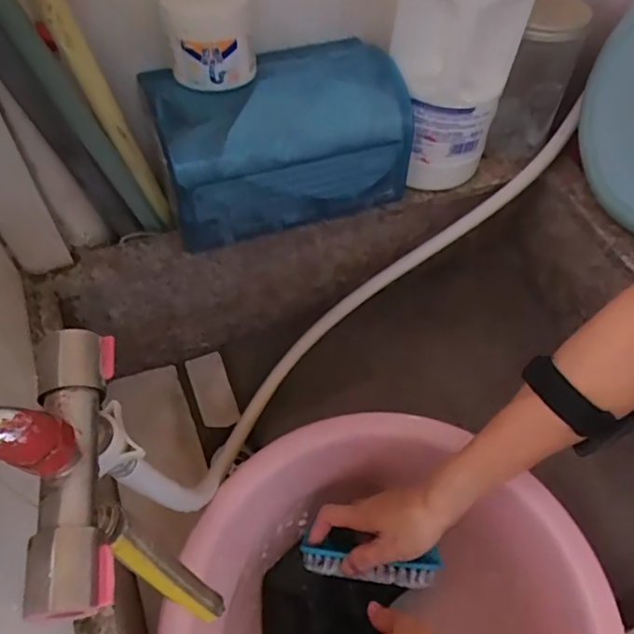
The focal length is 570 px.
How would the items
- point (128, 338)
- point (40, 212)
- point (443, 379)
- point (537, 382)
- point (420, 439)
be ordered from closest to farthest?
point (537, 382) < point (40, 212) < point (420, 439) < point (128, 338) < point (443, 379)

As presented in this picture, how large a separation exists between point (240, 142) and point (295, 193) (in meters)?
0.069

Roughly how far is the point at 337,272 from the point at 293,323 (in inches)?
3.58

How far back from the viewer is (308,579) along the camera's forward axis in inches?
20.62

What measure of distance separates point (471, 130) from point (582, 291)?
0.246m

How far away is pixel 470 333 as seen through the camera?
718 millimetres

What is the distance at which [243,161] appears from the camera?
0.469 meters

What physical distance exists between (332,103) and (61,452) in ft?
1.231

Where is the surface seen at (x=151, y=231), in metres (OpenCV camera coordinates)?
(-0.158, -0.082, 0.542)

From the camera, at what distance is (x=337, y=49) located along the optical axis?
509mm

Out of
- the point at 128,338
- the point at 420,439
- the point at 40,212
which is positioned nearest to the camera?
the point at 40,212

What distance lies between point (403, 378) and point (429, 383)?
0.036 metres

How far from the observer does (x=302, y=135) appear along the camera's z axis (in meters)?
0.481

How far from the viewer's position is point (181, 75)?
1.482 ft

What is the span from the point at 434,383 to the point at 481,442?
31.0 centimetres

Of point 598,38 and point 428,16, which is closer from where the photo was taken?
point 428,16

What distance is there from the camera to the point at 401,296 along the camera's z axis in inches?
27.72

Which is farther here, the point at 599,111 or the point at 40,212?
the point at 599,111

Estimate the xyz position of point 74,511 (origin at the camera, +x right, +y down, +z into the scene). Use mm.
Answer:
(-96, 77, 225)

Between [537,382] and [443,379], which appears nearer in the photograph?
[537,382]

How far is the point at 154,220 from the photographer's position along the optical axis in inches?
21.22

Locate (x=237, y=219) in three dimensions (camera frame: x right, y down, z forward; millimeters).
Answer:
(-71, -87, 505)

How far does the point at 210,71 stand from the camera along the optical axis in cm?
44.1
